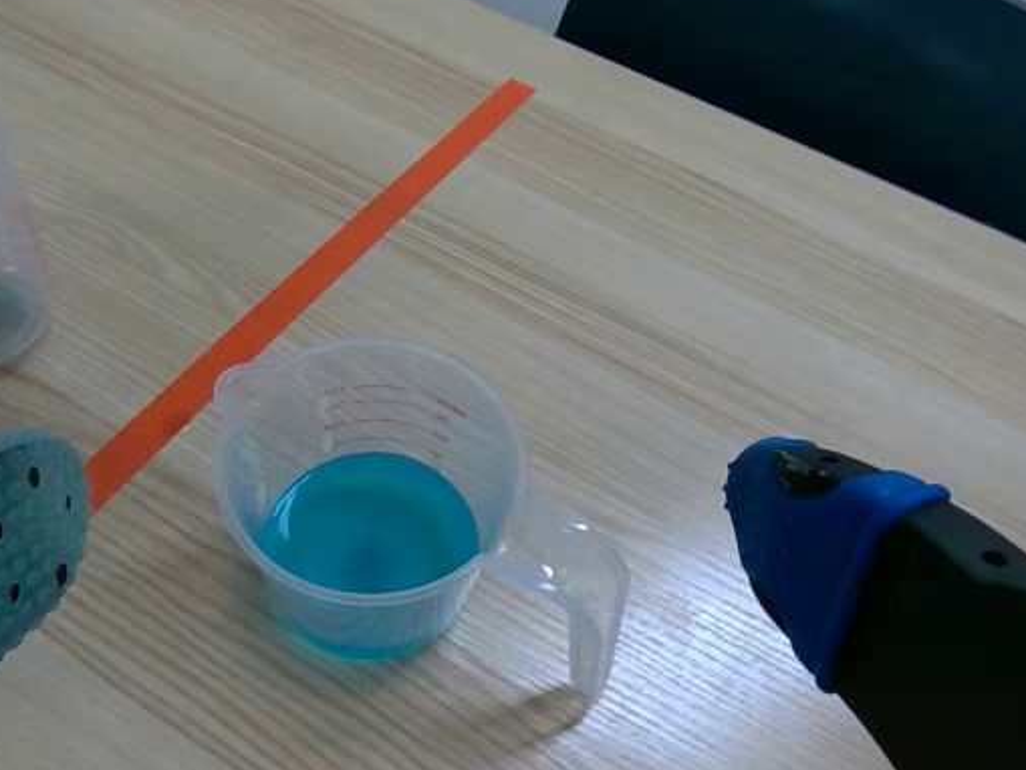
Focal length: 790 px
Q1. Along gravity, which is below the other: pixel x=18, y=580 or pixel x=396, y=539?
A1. pixel x=396, y=539

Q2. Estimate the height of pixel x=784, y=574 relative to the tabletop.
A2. 20.5cm

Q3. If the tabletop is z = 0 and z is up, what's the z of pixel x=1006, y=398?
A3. 0.0cm

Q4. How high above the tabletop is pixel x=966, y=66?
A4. 5.3cm

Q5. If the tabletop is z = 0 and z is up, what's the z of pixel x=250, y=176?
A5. 0.0cm

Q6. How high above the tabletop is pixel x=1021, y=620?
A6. 23.6cm

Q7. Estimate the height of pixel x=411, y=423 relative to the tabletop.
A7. 5.5cm

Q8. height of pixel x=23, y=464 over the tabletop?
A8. 20.6cm

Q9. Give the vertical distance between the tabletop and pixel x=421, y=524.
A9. 2.7cm

